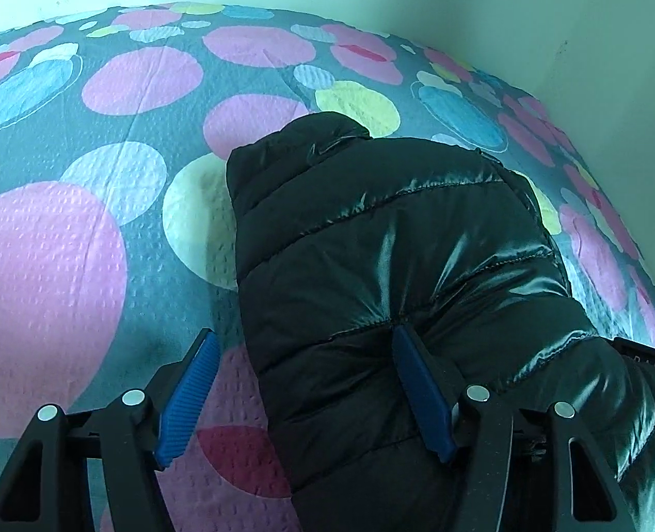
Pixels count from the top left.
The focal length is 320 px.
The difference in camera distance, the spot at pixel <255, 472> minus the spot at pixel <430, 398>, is 3.6 centimetres.
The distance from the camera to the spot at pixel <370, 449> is 9.6 centimetres.
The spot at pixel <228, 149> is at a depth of 22.3 centimetres.
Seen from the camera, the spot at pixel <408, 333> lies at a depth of 10.7 centimetres.
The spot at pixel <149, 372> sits 12.8 centimetres from the camera.
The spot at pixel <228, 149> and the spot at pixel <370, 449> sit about 21.8 centimetres from each other.
